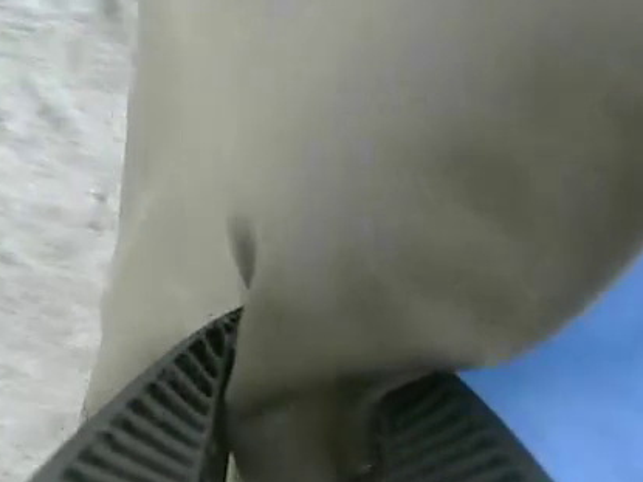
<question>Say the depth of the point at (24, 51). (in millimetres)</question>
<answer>240 millimetres</answer>
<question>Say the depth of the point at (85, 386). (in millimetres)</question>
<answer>268 millimetres</answer>
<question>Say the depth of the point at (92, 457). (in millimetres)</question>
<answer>93 millimetres</answer>
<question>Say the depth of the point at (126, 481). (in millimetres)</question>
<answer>90 millimetres</answer>
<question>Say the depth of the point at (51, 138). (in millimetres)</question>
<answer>247 millimetres</answer>
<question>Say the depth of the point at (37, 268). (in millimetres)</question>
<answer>256 millimetres</answer>
